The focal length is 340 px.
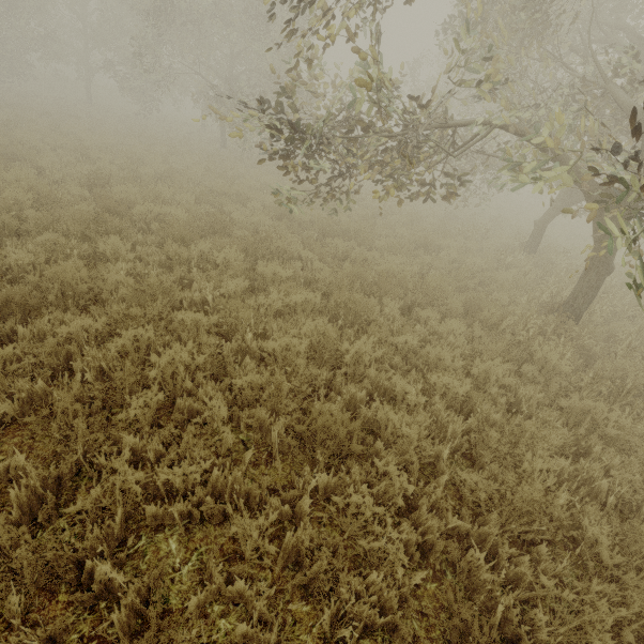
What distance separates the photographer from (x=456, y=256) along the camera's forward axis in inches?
367

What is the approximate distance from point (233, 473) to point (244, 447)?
70cm

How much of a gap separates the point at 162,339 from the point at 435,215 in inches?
504

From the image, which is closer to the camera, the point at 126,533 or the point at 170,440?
the point at 126,533

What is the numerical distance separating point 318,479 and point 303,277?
4450mm

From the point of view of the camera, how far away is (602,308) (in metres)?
7.58

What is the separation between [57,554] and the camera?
2.19m

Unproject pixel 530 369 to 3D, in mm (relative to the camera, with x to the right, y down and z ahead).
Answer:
(3223, 735, 5294)

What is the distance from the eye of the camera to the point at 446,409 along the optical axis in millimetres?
4547

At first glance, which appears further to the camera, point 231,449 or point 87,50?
point 87,50

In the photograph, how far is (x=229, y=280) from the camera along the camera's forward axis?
18.3 feet

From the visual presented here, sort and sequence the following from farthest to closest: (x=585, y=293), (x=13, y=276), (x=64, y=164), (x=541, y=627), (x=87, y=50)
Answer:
(x=87, y=50)
(x=64, y=164)
(x=585, y=293)
(x=13, y=276)
(x=541, y=627)

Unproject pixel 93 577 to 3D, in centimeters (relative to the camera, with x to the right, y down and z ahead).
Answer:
(-156, 175, 234)

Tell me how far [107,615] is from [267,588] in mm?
1048

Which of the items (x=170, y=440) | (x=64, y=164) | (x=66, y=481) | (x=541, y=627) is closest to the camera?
(x=541, y=627)

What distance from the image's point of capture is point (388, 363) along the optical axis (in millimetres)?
5171

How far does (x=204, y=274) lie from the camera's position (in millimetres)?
5793

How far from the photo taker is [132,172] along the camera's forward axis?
35.5 feet

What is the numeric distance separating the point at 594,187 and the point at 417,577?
6582 mm

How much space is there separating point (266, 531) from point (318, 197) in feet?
19.0

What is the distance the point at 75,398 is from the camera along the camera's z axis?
3214 mm

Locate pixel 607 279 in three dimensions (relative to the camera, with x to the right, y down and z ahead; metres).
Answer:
(8.27, -1.23, 9.92)

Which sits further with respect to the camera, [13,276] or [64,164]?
[64,164]
